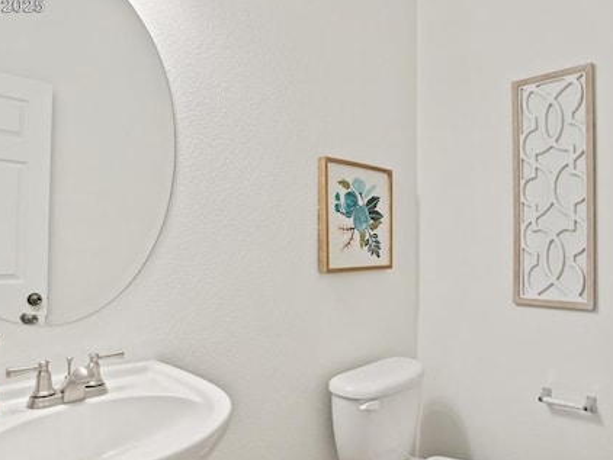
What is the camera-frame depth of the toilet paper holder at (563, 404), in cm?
170.4
